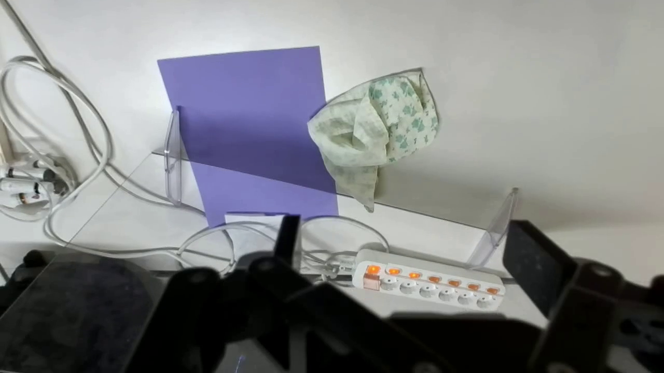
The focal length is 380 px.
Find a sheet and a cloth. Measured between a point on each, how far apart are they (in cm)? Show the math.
Sheet: at (249, 98), depth ≈ 62.7 cm
Cloth: at (376, 130), depth ≈ 59.4 cm
Offset across the image ≈ 21.4 cm
Depth offset = 62.7 - 59.4 = 3.3 cm
Total distance = √(offset across the image² + depth offset²) = √(21.4² + 3.3²) = 21.7 cm
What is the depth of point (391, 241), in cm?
77.1
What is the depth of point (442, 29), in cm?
55.9
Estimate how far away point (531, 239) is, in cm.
14.0
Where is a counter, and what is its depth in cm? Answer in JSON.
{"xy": [529, 93], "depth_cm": 60.5}
